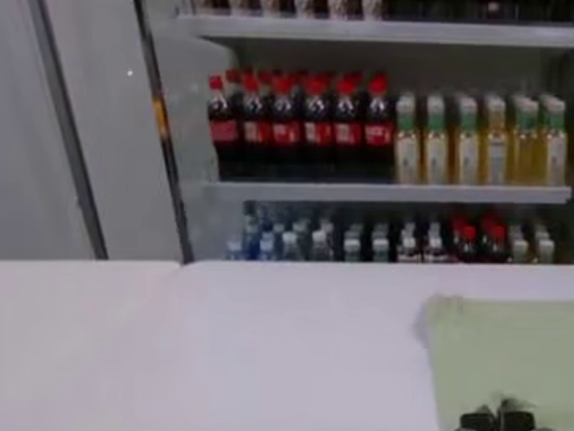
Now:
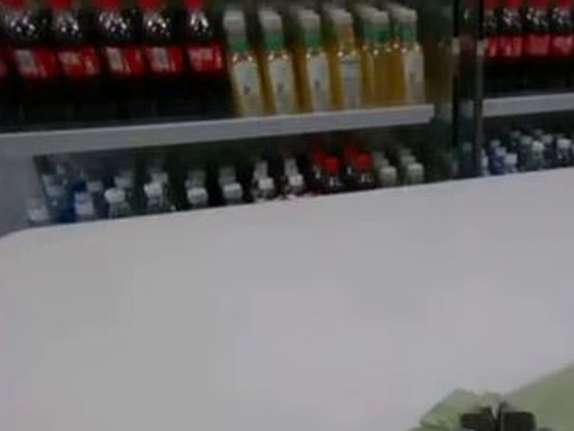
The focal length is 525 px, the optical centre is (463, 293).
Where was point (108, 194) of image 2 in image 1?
[285, 236]
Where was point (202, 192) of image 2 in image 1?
[356, 243]
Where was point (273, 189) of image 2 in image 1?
[415, 248]
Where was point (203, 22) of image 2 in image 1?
[380, 106]
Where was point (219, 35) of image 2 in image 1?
[392, 116]
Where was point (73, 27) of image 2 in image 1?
[287, 106]
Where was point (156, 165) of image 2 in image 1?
[326, 217]
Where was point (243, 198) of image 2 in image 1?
[388, 253]
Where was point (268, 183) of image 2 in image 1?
[411, 242]
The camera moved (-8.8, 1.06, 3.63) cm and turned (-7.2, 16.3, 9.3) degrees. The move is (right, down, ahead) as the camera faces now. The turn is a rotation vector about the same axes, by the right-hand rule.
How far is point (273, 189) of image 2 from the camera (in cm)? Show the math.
In image 1: (415, 248)
Lens distortion: small
Corrected for the turn = (415, 248) rotated by (7.2, -16.3, -9.3) degrees = (241, 197)
Shift in x = 241 - 273 = -32 px
Pixels from centre = 241 - 463 = -222 px
Depth = (focal length * move right - pixels from centre * move ahead) / shift = (525 * (-8.8) - (-222) * 3.63) / (-32) = (-4620 - (-805.86)) / (-32) = -3814.14 / (-32) = 119.2 cm
